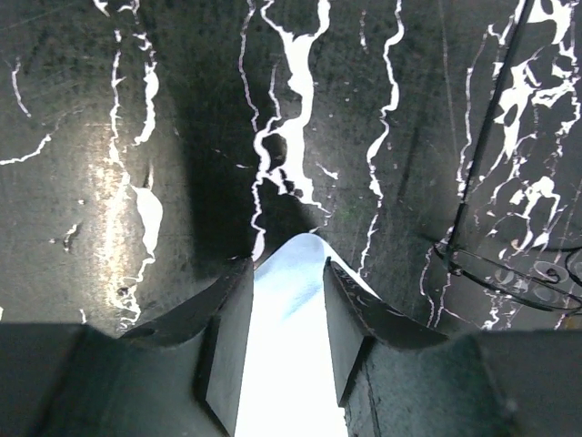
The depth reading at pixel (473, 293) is 7.4 inches.
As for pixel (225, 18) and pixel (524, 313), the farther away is pixel (524, 313).
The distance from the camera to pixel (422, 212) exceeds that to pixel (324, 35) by 1.5 inches.
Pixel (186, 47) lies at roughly 4.6 inches from the camera.
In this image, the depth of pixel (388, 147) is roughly 5.8 inches.
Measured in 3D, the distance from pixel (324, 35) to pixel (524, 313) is 7.5 inches.
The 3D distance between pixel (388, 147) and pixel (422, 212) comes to 1.4 inches.
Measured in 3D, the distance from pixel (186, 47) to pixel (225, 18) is 0.6 inches.
